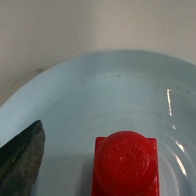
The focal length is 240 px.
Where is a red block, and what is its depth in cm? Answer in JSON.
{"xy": [125, 171], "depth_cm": 9.5}
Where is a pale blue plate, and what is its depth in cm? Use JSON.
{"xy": [106, 90], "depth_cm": 17.4}
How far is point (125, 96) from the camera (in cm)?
17.2
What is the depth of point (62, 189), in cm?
13.8
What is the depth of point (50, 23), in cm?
21.8
